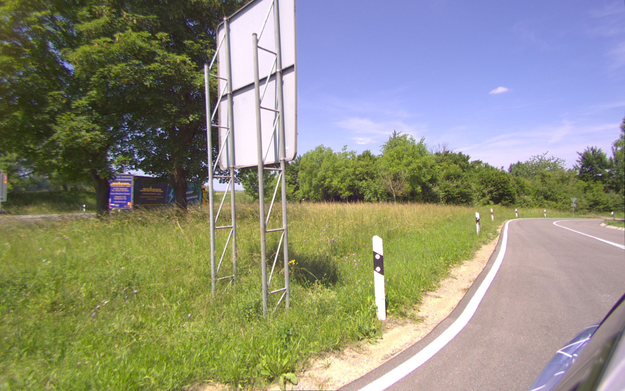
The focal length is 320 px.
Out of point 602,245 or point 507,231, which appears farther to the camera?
point 507,231

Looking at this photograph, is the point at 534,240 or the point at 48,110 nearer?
the point at 48,110

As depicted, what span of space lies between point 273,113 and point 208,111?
1.15 metres

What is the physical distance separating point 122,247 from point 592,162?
77958 millimetres

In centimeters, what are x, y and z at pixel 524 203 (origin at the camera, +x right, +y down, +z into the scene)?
(3342, 177, 4990)

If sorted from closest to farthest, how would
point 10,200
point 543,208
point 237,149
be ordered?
point 237,149
point 10,200
point 543,208

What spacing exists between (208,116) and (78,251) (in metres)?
3.68

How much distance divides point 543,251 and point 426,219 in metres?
7.86

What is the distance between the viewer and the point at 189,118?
10982 millimetres

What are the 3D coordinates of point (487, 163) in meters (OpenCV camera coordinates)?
(28.95, -4.42, 52.29)

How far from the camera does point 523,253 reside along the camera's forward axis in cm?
892

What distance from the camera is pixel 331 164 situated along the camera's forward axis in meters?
45.3

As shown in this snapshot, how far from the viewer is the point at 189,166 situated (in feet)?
38.7

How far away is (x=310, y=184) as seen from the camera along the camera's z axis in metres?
48.0

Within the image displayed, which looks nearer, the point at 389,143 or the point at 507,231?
the point at 507,231

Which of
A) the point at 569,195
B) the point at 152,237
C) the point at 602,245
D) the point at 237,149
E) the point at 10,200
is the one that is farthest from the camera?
the point at 569,195

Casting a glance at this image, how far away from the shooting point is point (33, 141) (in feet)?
47.4

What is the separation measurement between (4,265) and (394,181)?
37765 millimetres

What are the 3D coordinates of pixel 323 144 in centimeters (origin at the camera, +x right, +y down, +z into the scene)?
(225, -705, 4975)

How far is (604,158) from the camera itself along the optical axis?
2324 inches

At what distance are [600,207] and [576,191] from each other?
4132 millimetres

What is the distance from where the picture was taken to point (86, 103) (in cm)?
1189

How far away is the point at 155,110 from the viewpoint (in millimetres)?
11002
